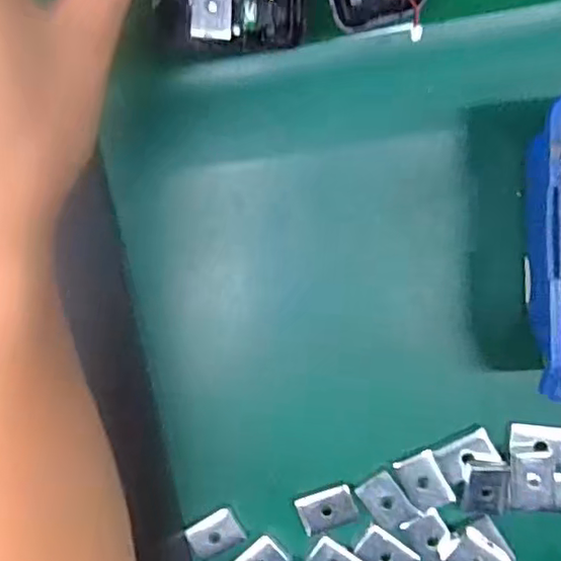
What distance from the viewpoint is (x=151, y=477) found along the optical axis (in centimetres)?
30.1

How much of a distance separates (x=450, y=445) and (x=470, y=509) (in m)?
0.033

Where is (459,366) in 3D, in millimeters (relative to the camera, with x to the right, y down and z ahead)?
(88, 42, 298)

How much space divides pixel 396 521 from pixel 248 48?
245mm

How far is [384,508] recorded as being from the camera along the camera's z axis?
0.990ft

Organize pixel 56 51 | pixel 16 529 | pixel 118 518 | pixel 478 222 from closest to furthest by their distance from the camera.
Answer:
pixel 56 51 → pixel 16 529 → pixel 118 518 → pixel 478 222

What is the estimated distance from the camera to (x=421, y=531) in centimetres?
30.3

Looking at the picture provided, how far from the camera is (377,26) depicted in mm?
269

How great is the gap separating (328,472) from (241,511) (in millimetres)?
50

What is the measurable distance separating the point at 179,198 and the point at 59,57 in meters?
0.133

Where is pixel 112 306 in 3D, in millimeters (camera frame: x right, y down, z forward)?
(-87, 13, 292)

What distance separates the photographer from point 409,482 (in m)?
0.300

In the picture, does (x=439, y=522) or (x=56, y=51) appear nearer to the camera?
(x=56, y=51)

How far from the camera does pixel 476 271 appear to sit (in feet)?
0.947

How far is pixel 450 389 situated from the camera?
0.984ft

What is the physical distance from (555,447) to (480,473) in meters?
0.037

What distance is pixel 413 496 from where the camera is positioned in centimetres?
30.0

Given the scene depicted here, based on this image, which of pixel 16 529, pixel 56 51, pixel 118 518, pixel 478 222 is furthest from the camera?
pixel 478 222

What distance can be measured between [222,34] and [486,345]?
7.72 inches

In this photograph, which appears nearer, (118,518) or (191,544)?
(118,518)

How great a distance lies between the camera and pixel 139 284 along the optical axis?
0.974ft

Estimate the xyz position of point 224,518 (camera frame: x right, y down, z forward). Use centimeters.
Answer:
(-3.0, 12.3, 30.6)

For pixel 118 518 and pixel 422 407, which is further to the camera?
pixel 422 407
